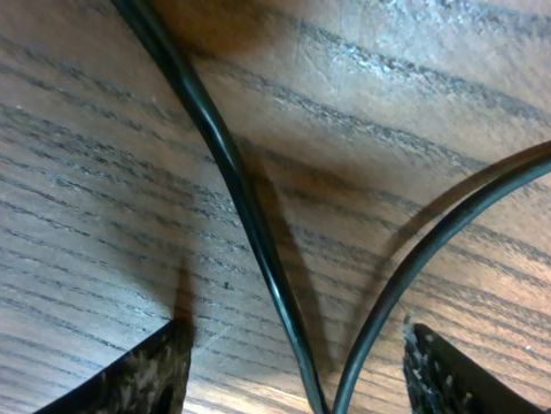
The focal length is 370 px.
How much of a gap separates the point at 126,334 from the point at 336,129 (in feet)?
0.24

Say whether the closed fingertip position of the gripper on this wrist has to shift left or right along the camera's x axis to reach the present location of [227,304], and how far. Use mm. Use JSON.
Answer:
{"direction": "left", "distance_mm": 18}

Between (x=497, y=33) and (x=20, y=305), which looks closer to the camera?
(x=497, y=33)

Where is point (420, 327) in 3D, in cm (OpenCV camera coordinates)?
(3.5, 2.9, 8.7)

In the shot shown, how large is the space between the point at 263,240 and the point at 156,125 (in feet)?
0.11

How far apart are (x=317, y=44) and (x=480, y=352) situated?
0.10 metres

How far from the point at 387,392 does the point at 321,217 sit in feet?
0.24

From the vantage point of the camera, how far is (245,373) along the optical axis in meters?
0.11

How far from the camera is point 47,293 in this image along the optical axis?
3.54 inches

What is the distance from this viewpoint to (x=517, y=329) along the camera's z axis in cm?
10.7

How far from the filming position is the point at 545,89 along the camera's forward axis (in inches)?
2.83

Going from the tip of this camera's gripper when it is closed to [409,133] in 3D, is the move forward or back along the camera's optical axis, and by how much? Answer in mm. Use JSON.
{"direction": "back", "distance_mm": 20}

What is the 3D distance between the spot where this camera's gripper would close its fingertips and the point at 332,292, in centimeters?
1.5

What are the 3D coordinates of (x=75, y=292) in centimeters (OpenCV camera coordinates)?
(-4.7, 2.0, 9.0)

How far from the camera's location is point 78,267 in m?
0.09

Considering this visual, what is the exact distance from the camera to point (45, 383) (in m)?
0.10

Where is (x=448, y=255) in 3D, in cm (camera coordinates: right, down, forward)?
(4.4, 1.2, 9.2)

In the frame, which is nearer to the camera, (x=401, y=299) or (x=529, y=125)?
(x=529, y=125)

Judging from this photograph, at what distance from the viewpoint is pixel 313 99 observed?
0.232 ft

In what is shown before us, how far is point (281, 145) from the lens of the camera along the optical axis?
75 millimetres

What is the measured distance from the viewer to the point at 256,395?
0.11m

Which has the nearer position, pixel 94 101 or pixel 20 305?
pixel 94 101

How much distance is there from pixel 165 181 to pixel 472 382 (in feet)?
0.22

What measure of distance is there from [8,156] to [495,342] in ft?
0.44

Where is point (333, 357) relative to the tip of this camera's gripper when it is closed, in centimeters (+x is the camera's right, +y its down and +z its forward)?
(1.1, 1.0, 1.2)
